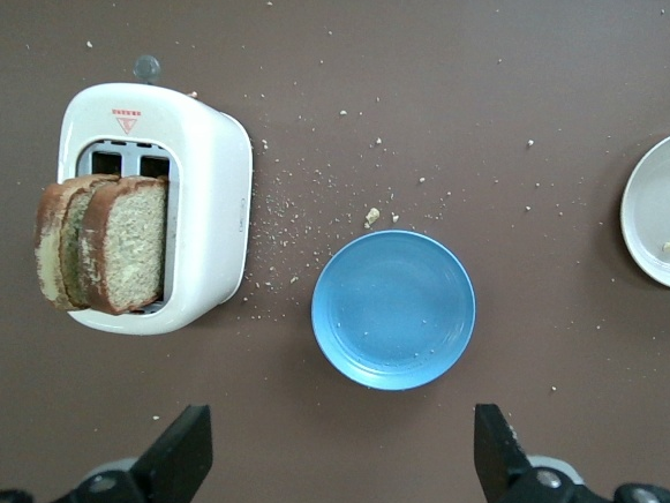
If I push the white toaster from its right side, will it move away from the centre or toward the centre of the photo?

Away from the centre

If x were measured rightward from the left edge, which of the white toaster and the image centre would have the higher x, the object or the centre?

The centre

